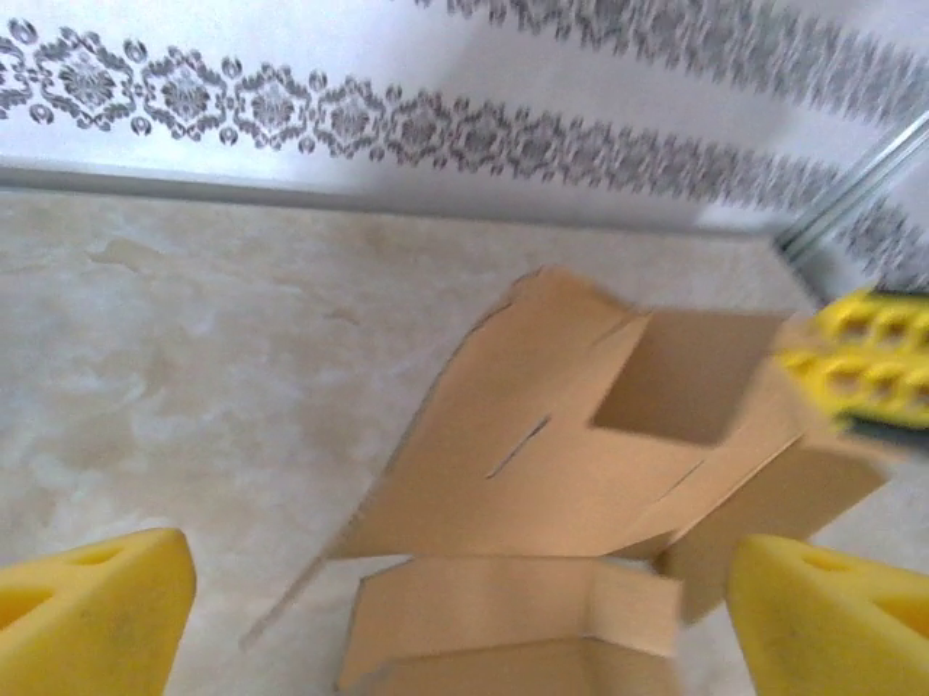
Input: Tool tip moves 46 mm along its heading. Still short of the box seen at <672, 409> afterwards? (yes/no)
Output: yes
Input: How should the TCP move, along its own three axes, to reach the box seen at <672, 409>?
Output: right 7.1 cm; down 2.8 cm; forward 9.3 cm
